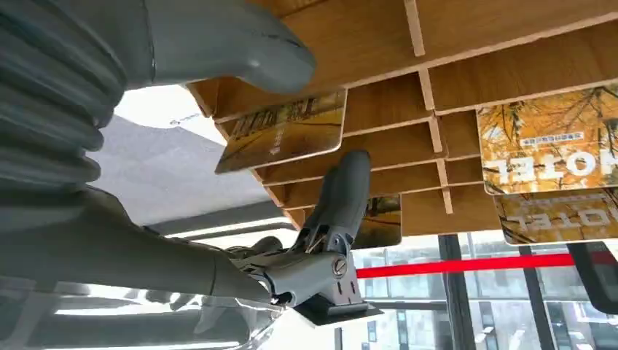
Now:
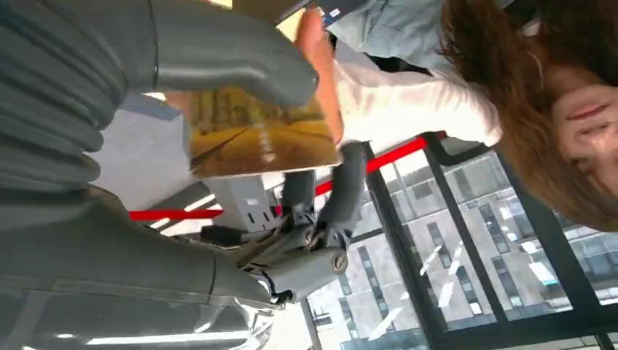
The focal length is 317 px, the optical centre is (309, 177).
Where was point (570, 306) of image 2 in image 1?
out of view
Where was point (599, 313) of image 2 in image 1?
out of view
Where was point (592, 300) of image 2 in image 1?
out of view
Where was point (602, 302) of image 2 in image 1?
out of view
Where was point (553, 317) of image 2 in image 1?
out of view
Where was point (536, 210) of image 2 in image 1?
out of view
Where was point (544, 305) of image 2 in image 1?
out of view
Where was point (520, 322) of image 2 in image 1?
out of view
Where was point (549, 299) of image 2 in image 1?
out of view
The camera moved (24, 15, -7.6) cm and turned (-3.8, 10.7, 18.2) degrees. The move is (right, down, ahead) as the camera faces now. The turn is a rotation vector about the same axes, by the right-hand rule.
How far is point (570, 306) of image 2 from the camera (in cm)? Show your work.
In image 1: out of view, so can't triangulate
Depth ~ 188.9 cm
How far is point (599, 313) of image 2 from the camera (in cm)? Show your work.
In image 1: out of view, so can't triangulate
Depth ~ 179.2 cm
